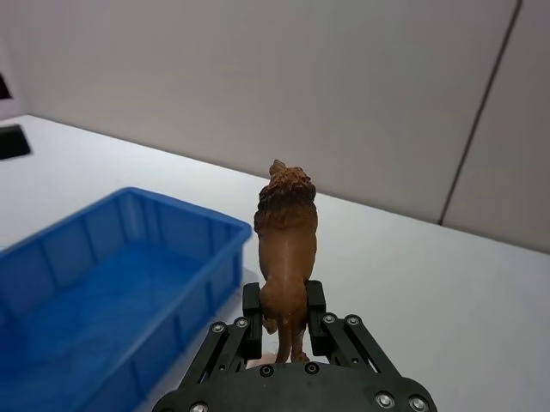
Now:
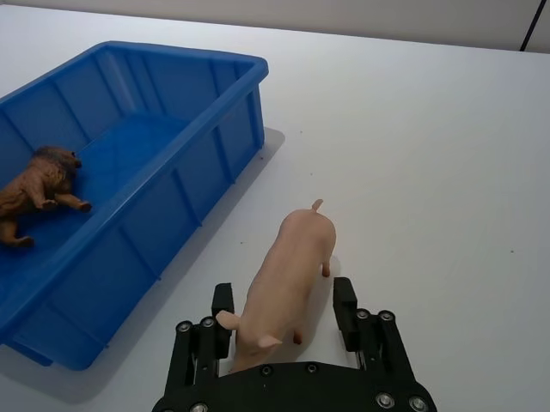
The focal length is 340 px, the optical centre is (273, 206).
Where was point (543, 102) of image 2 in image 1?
[451, 272]
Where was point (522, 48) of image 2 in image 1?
[440, 221]
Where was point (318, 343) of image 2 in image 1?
out of view
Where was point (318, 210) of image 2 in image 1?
hidden
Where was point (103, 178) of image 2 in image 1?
[105, 300]
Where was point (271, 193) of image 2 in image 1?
hidden
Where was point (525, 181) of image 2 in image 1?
[434, 338]
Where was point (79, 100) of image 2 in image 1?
[97, 231]
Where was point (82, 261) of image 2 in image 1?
[103, 388]
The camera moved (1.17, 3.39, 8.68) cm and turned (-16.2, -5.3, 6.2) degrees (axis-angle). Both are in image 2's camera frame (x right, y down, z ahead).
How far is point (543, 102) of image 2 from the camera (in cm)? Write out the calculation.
Match in image 1: (451, 272)
Lens distortion: small
Without the rotation = (451, 272) rotated by (16.2, 5.3, -6.2) degrees = (493, 154)
Shift in y = 154 - 102 = 52 px
Pixels from centre = 154 - 206 = -52 px
Depth = (focal length * move down - pixels from centre * move ahead) / shift = (340 * 3.39 - (-52) * 8.68) / 52 = (1152.6 - (-451.36)) / 52 = 1603.96 / 52 = 30.8 cm
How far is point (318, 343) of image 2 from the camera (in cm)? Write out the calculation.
Match in image 1: out of view, so can't triangulate
Depth ≈ 18.1 cm
